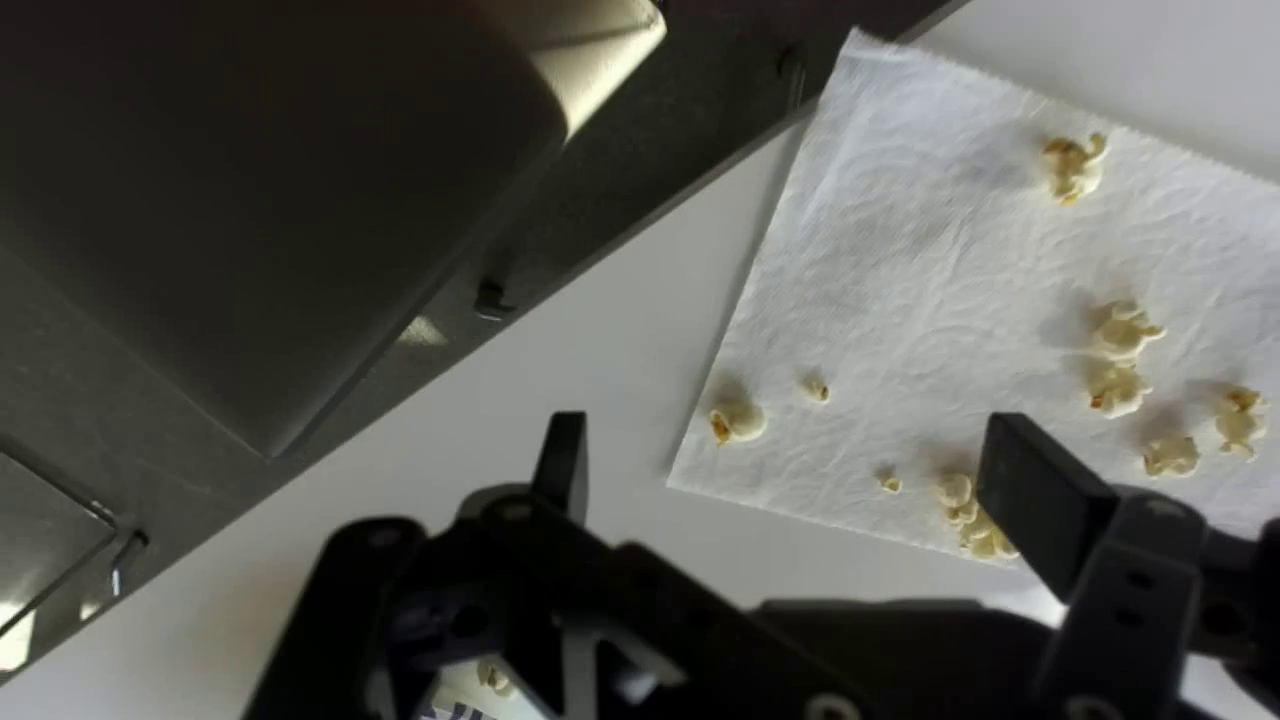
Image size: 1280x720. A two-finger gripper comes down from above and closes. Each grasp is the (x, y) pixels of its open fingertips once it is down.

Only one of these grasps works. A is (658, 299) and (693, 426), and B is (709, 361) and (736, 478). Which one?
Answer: B

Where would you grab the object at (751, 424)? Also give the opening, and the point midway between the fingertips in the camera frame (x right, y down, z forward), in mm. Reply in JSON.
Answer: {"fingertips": [[727, 384], [745, 451]], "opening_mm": 32, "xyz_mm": [36, 22, 289]}

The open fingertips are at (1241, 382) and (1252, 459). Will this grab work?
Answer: No

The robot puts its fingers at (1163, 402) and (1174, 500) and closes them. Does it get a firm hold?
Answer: Yes

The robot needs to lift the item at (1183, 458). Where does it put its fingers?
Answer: [[1162, 424], [1169, 482]]

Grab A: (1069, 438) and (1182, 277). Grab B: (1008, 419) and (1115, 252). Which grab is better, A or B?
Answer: A

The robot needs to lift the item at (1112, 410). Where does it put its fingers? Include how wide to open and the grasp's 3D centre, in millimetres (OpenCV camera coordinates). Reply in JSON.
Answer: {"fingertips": [[1094, 438], [1138, 271]], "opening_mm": 71, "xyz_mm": [180, -2, 281]}

